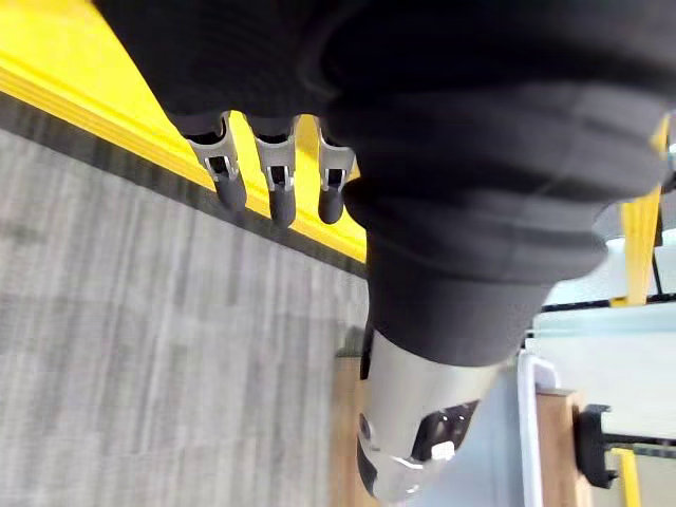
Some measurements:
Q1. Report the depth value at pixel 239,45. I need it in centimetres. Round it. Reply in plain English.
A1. Relative to the camera, pixel 239,45 sits at a depth of 6cm.

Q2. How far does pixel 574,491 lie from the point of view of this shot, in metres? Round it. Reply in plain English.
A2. The distance from the camera to pixel 574,491 is 0.55m.

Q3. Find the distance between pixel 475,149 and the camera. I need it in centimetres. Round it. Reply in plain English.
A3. Pixel 475,149 lies at roughly 5cm from the camera.

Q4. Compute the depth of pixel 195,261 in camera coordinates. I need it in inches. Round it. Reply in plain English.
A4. Pixel 195,261 is at a depth of 25in.

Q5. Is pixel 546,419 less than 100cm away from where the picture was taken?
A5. yes

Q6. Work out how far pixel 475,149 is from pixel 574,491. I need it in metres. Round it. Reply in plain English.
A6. The 3D distance between pixel 475,149 and pixel 574,491 comes to 0.76m.

